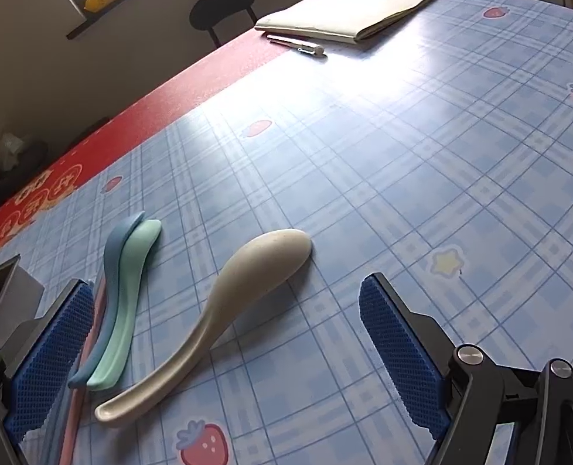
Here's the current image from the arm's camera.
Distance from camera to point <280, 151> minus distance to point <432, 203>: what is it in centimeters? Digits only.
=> 8.8
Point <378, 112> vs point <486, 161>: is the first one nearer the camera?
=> No.
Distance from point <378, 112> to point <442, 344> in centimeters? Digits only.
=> 19.9
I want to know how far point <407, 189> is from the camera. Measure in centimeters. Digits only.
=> 19.1
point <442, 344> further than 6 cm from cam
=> Yes.
